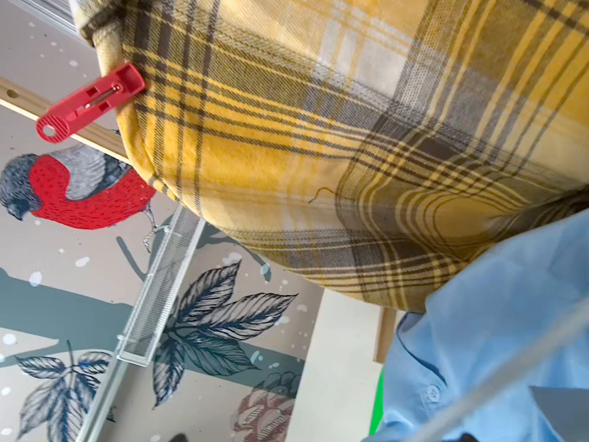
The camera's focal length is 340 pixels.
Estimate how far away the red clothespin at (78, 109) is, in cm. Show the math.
True span ≈ 5.6 cm
Edge pixels: (38, 134), (139, 73)
Span in the image = √((139 - 38)² + (134 - 73)²) = 118 px
Depth = focal length × true span / span in the image = 340 × 5.6 / 118 = 16.1 cm
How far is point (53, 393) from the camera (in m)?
0.615
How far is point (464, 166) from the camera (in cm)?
22.4
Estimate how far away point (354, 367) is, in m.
0.604
